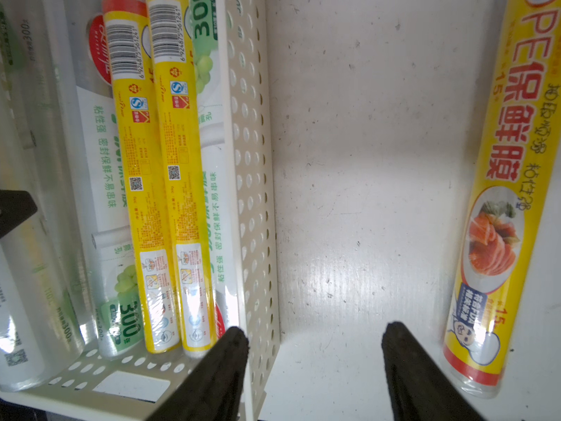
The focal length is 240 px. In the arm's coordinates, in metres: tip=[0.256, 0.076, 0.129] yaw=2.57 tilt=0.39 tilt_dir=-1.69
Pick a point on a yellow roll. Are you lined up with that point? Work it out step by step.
Yellow roll: at (508, 182)
Spot straight below the gripper: (337, 251)
Offset right in the image ≈ 0.109 m
Offset up in the image ≈ 0.060 m
Image right, in the arm's axes = (cos(yaw), sin(yaw)) = (cos(2.57), sin(2.57)) = (-0.841, 0.541)
Image up, in the arm's axes = (-sin(yaw), cos(yaw)) = (-0.541, -0.841)
Move = offset right · image right + offset up · image up = 0.109 · (-0.841, 0.541) + 0.060 · (-0.541, -0.841) = (-0.124, 0.009) m
Goal = tip + move = (0.256, 0.076) + (-0.124, 0.009) = (0.132, 0.085) m
Distance to move = √((-0.124)² + 0.009²) = 0.124 m
Lined up (within 0.02 m)? 0.124 ≥ 0.02, so no
